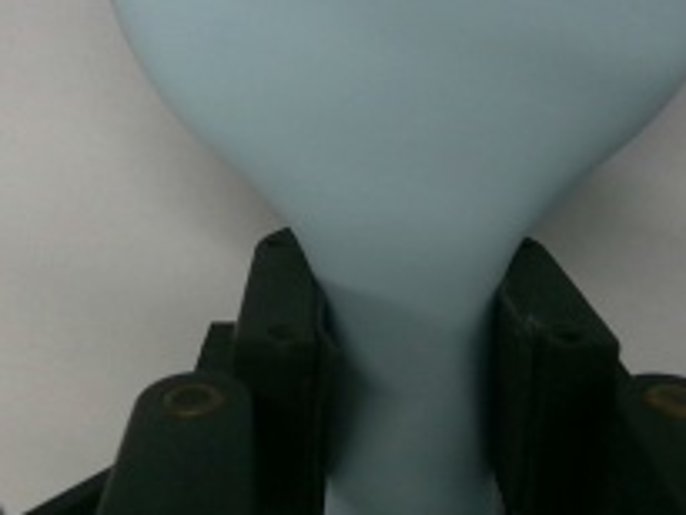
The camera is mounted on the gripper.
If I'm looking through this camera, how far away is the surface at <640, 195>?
Estimated at 10.8cm.
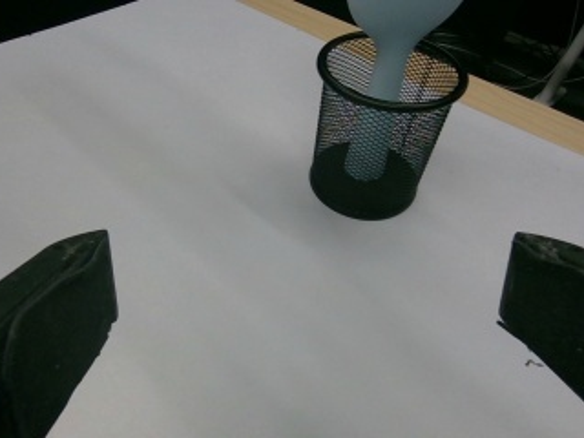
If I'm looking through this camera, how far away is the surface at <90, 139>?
Estimated at 33.0cm.
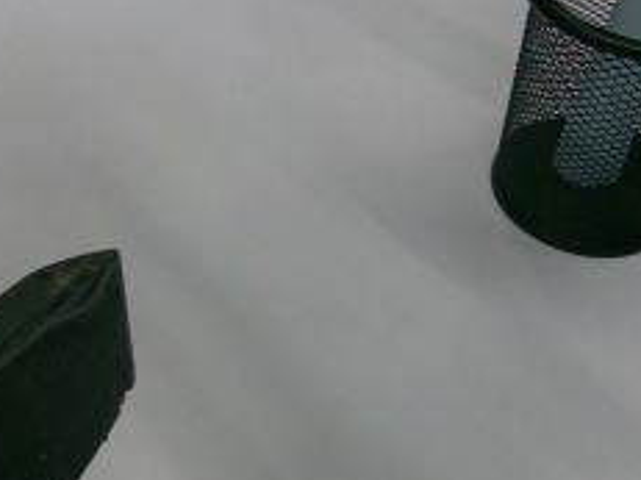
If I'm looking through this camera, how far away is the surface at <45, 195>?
Estimated at 28.2cm.
